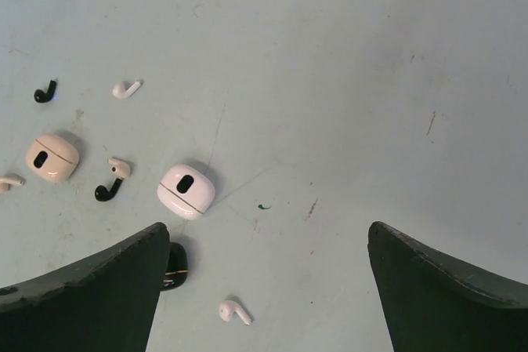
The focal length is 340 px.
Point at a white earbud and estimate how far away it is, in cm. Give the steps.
Location: (229, 306)
Opposite edges: (219, 309), (247, 313)
Size in the image = sqrt((247 - 219)^2 + (313 - 309)^2) = 28 px
True size: about 2.5 cm
Distance = focal length * true size / size in the image = 340 * 2.5 / 28 = 30.4 cm
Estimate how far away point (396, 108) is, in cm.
32.8
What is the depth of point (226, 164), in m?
0.34
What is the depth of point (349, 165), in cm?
32.3
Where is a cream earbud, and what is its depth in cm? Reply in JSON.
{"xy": [1, 182], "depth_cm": 36.0}
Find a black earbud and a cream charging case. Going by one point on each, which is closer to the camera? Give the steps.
Black earbud: pixel (42, 97), depth: about 38.0 cm
Cream charging case: pixel (186, 190), depth: about 31.6 cm
Compare the depths: 31.6 < 38.0
Answer: cream charging case
